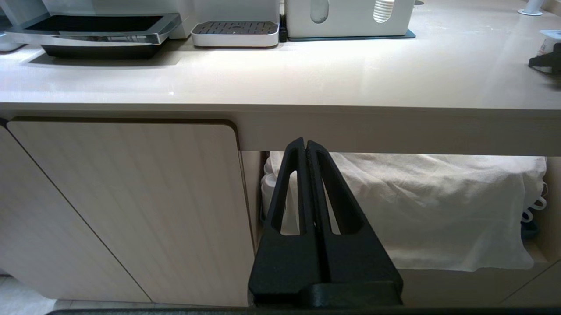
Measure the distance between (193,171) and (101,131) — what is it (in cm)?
16.9

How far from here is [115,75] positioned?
20.72 inches

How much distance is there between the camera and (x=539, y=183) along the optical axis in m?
0.737

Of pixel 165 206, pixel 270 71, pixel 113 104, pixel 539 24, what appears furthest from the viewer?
pixel 539 24

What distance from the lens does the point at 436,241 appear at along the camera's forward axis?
79.0cm

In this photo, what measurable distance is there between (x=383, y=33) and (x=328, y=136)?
0.334 meters

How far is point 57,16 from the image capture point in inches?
24.10

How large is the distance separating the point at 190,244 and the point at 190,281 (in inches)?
9.49

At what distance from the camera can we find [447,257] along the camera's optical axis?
78.4 centimetres

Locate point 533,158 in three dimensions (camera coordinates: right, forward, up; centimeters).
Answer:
(66.5, 74.9, 0.8)

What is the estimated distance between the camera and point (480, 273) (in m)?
0.821

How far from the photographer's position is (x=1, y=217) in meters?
0.712

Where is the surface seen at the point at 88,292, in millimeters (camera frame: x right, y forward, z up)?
(-705, 1029, -482)

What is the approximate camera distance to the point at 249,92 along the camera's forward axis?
0.473m

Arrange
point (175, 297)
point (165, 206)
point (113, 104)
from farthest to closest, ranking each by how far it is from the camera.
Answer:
1. point (175, 297)
2. point (165, 206)
3. point (113, 104)

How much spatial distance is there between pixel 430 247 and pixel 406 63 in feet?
1.714

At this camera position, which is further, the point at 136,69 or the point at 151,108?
the point at 136,69

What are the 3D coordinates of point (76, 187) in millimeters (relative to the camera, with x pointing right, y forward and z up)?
(-438, 603, -56)

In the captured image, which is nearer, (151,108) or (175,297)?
(151,108)

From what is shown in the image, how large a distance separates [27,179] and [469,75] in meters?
0.903

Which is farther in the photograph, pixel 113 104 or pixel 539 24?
pixel 539 24

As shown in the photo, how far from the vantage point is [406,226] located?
2.579 ft

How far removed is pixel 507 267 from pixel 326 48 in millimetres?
769
